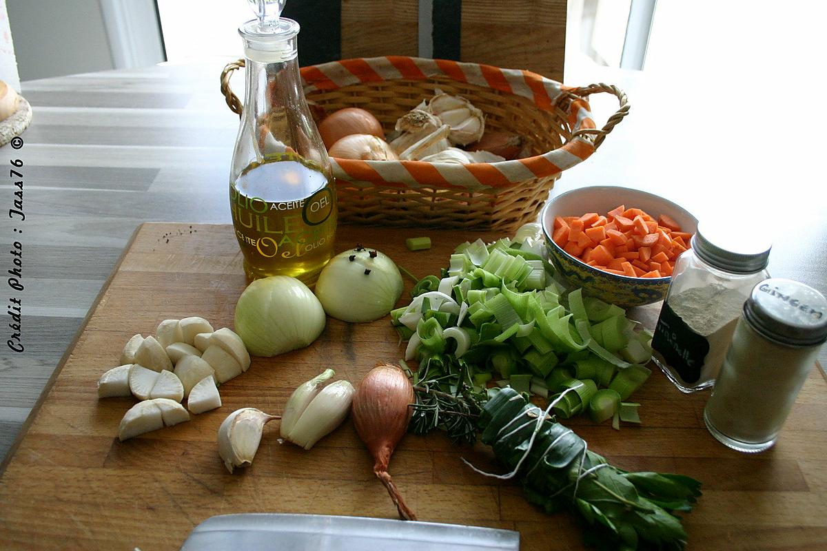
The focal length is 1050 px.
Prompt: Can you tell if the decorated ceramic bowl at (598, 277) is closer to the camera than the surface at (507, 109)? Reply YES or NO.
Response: YES

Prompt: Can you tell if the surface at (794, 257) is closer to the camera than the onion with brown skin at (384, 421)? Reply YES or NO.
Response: NO

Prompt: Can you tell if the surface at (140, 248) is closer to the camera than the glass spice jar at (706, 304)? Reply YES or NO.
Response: NO

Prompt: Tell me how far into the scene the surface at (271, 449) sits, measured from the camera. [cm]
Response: 65 cm

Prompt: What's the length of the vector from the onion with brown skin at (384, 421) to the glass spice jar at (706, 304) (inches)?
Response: 8 in

